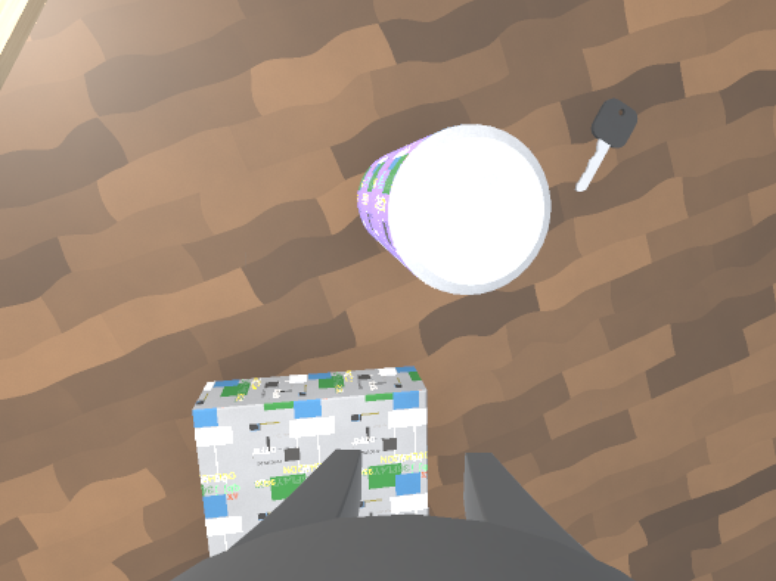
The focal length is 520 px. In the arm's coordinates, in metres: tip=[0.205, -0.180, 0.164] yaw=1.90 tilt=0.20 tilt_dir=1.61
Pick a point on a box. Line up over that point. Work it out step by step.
Box: at (298, 432)
Where the gripper would land: (360, 316)
Gap right in the picture: about -0.034 m
Gap up in the picture: about -0.050 m
Picture right, in the arm's axes = (cos(yaw), sin(yaw)) = (cos(1.90), sin(1.90)) = (-0.323, 0.946)
Picture up, in the arm's axes = (-sin(yaw), cos(yaw)) = (-0.946, -0.323)
Move = gap right * picture right + gap up * picture up = -0.034 * (-0.323, 0.946) + (-0.050) * (-0.946, -0.323) = (0.058, -0.016) m
Target = tip + move = (0.205, -0.180) + (0.058, -0.016) = (0.263, -0.196) m
Distance to move = sqrt(0.058^2 + (-0.016)^2) = 0.060 m
Already lined up (within 0.02 m)? 0.060 >= 0.02, so no
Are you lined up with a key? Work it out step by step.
Key: at (608, 134)
Where the gripper would land: (360, 316)
Gap right in the picture: about 0.142 m
Gap up in the picture: about 0.105 m
Picture right, in the arm's axes = (cos(yaw), sin(yaw)) = (cos(1.90), sin(1.90)) = (-0.323, 0.946)
Picture up, in the arm's axes = (-sin(yaw), cos(yaw)) = (-0.946, -0.323)
Move = gap right * picture right + gap up * picture up = 0.142 * (-0.323, 0.946) + 0.105 * (-0.946, -0.323) = (-0.145, 0.100) m
Target = tip + move = (0.205, -0.180) + (-0.145, 0.100) = (0.060, -0.080) m
Distance to move = sqrt((-0.145)^2 + 0.100^2) = 0.176 m
Lined up (within 0.02 m)? 0.176 >= 0.02, so no
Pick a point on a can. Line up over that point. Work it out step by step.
Can: at (459, 208)
Where the gripper would land: (360, 316)
Gap right in the picture: about 0.020 m
Gap up in the picture: about 0.067 m
Picture right, in the arm's axes = (cos(yaw), sin(yaw)) = (cos(1.90), sin(1.90)) = (-0.323, 0.946)
Picture up, in the arm's axes = (-sin(yaw), cos(yaw)) = (-0.946, -0.323)
Move = gap right * picture right + gap up * picture up = 0.020 * (-0.323, 0.946) + 0.067 * (-0.946, -0.323) = (-0.070, -0.003) m
Target = tip + move = (0.205, -0.180) + (-0.070, -0.003) = (0.135, -0.183) m
Distance to move = sqrt((-0.070)^2 + (-0.003)^2) = 0.070 m
Already lined up (within 0.02 m)? 0.070 >= 0.02, so no
